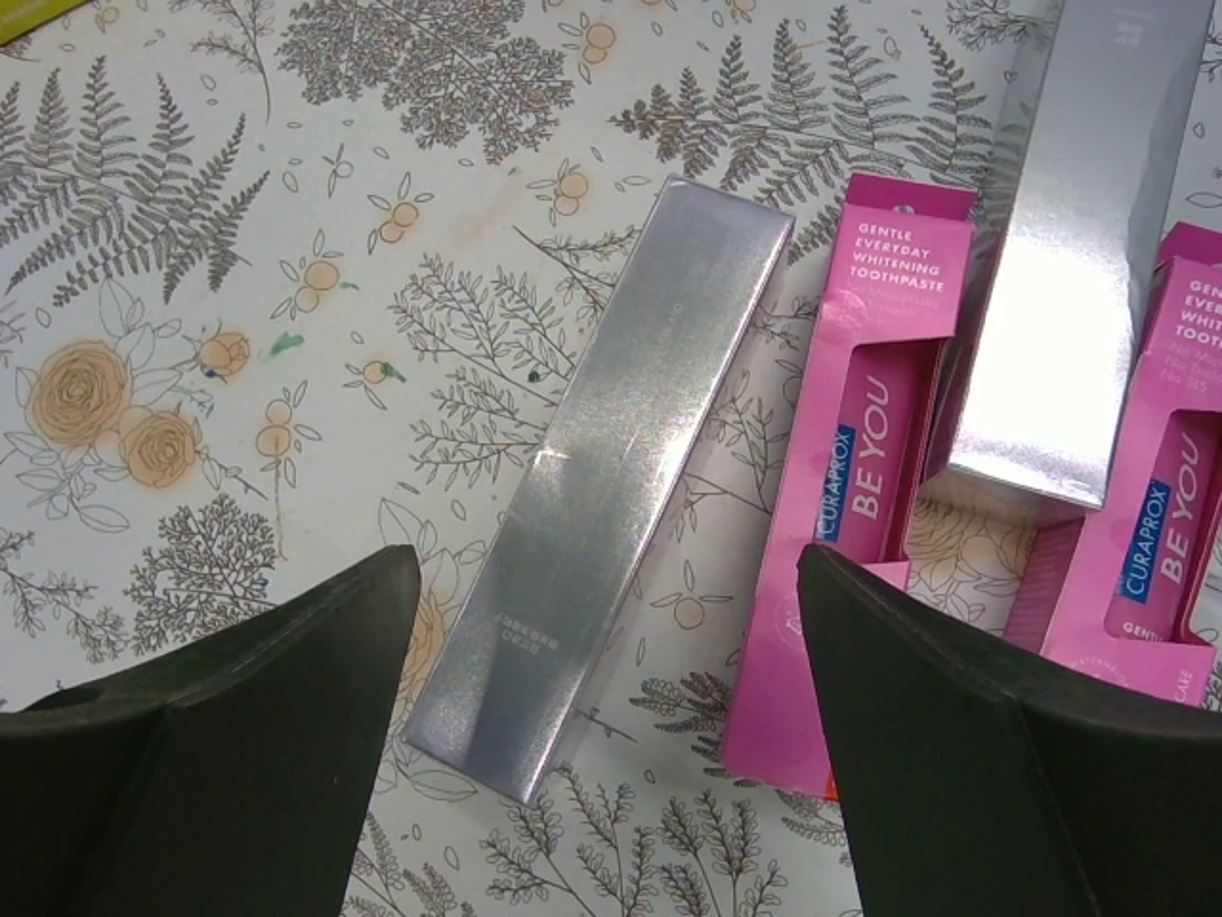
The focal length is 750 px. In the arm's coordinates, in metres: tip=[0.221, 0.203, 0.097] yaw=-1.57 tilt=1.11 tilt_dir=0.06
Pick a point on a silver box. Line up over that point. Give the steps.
Silver box: pixel (611, 478)
Going straight down, the gripper lands at: (627, 579)
Offset right in the picture ≈ -0.004 m
Offset up in the picture ≈ 0.026 m
Picture right, in the arm's axes = (cos(yaw), sin(yaw)) = (cos(-1.57), sin(-1.57)) = (0.001, -1.000)
Picture up, in the arm's axes = (-sin(yaw), cos(yaw)) = (1.000, 0.001)
Move = offset right × picture right + offset up × picture up = -0.004 × (0.001, -1.000) + 0.026 × (1.000, 0.001) = (0.026, 0.004) m
Target = tip + move = (0.221, 0.203) + (0.026, 0.004) = (0.247, 0.207) m
Length of the move = √(0.026² + 0.004²) = 0.026 m
Already lined up (within 0.02 m)? 0.026 ≥ 0.02, so no
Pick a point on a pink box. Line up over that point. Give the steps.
Pink box: pixel (869, 459)
Going straight down, the gripper lands at: (627, 579)
Offset right in the picture ≈ 0.064 m
Offset up in the picture ≈ 0.033 m
Picture right, in the arm's axes = (cos(yaw), sin(yaw)) = (cos(-1.57), sin(-1.57)) = (0.001, -1.000)
Picture up, in the arm's axes = (-sin(yaw), cos(yaw)) = (1.000, 0.001)
Move = offset right × picture right + offset up × picture up = 0.064 × (0.001, -1.000) + 0.033 × (1.000, 0.001) = (0.033, -0.064) m
Target = tip + move = (0.221, 0.203) + (0.033, -0.064) = (0.254, 0.139) m
Length of the move = √(0.033² + (-0.064)²) = 0.072 m
Already lined up (within 0.02 m)? 0.072 ≥ 0.02, so no
